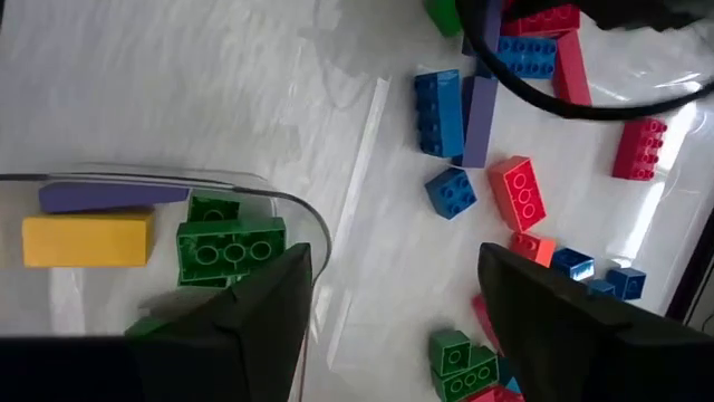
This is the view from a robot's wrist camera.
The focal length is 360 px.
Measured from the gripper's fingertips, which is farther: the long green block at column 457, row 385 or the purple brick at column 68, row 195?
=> the long green block
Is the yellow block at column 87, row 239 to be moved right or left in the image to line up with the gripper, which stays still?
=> right
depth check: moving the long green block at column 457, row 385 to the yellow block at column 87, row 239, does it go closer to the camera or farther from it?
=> closer
